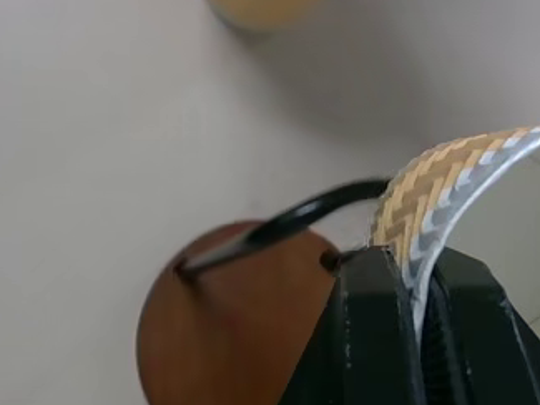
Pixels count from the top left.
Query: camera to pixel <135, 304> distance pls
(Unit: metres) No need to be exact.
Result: I'd estimate 0.27 metres.
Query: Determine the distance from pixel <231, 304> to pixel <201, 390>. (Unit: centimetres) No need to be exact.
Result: Approximately 4 centimetres.
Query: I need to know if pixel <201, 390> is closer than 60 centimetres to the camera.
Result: yep
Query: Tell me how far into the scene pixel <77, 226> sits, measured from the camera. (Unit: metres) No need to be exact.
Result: The depth is 0.27 metres.
